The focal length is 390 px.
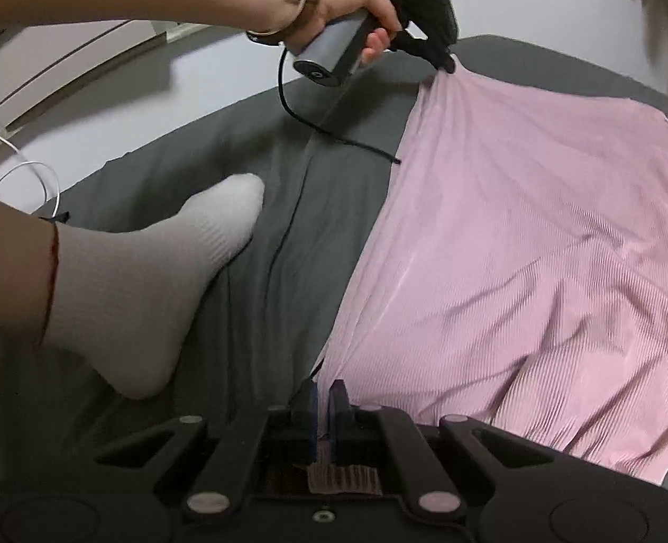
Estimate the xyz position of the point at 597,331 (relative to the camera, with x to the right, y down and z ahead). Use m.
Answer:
(0.146, 0.030, 0.183)

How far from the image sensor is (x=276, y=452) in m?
0.094

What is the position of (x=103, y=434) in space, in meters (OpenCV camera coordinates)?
(-0.162, 0.112, 0.229)

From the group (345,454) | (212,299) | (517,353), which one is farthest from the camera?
(212,299)

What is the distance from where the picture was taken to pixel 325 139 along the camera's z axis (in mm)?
413

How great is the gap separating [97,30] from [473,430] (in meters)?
0.576

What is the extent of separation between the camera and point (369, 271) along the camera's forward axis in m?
0.257

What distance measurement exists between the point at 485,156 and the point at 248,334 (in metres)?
0.251

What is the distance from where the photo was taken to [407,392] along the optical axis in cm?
19.3

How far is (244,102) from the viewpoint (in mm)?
576

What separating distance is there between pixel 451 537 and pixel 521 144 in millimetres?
364

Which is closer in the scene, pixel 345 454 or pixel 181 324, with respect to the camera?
pixel 345 454

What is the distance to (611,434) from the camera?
146 mm

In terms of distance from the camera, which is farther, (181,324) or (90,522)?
(181,324)

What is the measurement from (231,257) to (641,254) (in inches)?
12.16

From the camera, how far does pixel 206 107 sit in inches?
22.68

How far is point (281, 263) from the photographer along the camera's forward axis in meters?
0.296
